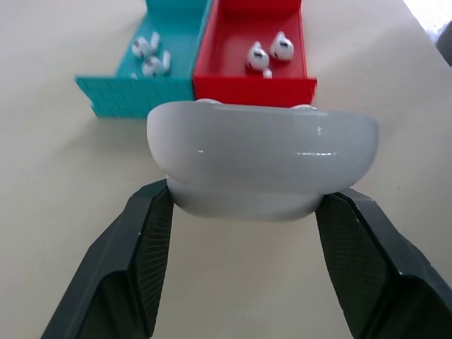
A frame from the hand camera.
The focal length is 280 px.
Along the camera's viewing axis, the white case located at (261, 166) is 7.2cm out.
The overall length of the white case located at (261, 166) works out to 5.8cm.
